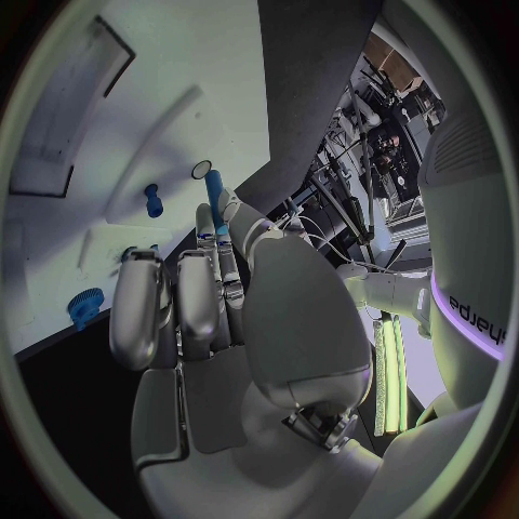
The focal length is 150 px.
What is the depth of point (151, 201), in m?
0.093
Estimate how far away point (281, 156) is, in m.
0.234
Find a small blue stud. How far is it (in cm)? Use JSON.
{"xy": [155, 199], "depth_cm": 9.5}
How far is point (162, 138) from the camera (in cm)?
7.3
